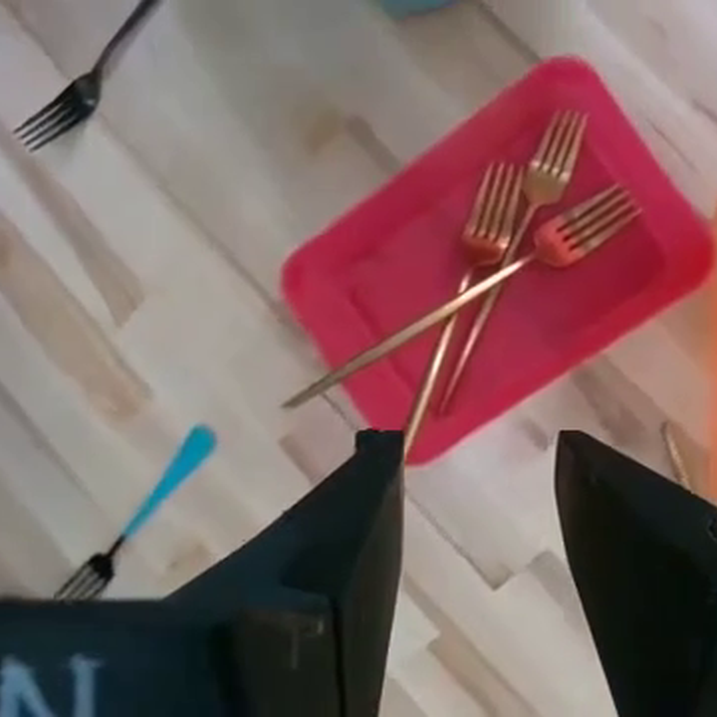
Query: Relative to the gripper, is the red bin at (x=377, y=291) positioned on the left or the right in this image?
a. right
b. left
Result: b
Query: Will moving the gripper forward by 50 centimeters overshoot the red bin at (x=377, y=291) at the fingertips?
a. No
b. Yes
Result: b
